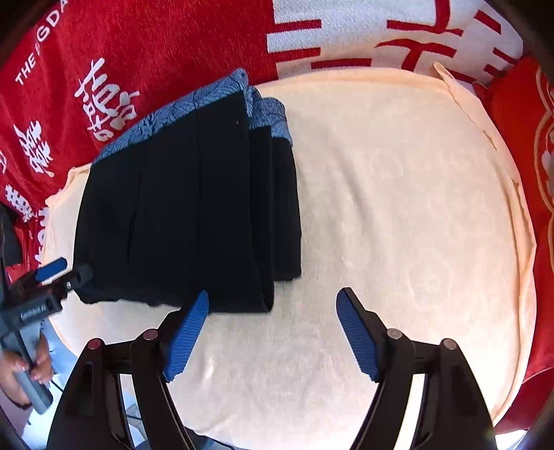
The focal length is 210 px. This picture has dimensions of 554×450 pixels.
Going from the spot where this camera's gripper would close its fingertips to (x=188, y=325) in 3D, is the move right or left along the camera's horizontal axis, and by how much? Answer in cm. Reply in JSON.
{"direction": "left", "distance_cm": 3.8}

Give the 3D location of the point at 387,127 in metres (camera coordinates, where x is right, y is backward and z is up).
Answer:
(0.107, -0.162, 0.103)

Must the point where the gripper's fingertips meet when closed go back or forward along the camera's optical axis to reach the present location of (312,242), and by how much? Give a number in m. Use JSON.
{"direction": "forward", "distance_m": 0.036}

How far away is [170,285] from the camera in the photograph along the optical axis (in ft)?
0.446

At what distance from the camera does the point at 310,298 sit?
6.25 inches

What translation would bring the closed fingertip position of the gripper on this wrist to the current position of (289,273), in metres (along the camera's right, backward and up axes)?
(0.010, -0.017, 0.012)

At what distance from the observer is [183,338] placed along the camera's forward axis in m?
0.076

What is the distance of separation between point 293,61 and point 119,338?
0.392 meters

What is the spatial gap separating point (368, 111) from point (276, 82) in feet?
0.338

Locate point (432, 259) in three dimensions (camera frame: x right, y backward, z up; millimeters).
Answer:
(128, -139, -18)

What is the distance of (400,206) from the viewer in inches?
5.98

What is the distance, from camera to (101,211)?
0.560 feet

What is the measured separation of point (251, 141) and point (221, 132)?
2.4 centimetres

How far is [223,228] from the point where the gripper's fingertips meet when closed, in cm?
5.3

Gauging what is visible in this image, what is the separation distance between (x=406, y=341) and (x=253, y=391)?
0.152 metres

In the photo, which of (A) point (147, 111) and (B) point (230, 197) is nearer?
(B) point (230, 197)

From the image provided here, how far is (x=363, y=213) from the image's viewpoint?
0.159 metres

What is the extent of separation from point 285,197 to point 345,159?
0.071m

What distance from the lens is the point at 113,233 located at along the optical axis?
0.163 meters

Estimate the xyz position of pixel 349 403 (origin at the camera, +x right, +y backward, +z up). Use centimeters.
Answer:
(6.6, -13.7, -14.3)

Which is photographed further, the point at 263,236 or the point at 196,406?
the point at 196,406

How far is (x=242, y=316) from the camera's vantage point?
6.71 inches

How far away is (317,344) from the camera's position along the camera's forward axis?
0.497ft

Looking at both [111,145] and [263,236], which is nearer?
[263,236]

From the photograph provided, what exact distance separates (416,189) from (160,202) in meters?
0.208
